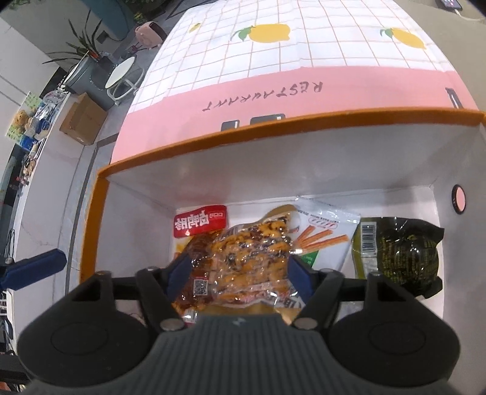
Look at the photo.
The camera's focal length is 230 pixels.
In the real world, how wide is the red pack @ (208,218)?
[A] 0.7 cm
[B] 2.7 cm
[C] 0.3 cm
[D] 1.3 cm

B

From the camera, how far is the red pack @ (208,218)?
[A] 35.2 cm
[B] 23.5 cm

B

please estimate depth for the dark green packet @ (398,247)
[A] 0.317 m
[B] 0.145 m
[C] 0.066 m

B

